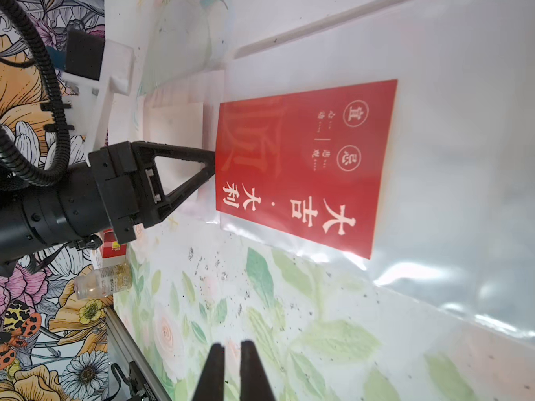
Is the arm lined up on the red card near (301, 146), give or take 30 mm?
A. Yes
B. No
B
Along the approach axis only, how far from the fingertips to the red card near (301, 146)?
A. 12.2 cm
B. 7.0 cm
A
